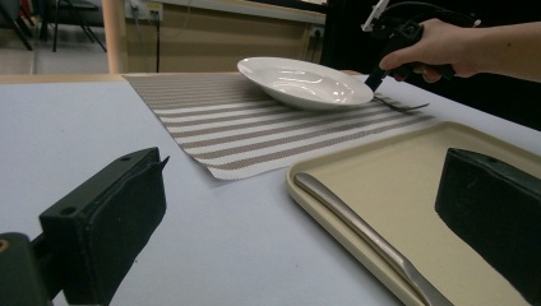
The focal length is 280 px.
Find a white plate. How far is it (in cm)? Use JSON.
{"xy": [306, 86], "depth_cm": 49.0}
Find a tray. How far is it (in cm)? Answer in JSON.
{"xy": [382, 175], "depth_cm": 28.2}
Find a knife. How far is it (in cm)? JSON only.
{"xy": [309, 182], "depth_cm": 23.6}
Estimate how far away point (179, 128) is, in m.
0.294
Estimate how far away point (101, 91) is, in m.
0.340
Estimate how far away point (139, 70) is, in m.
1.431
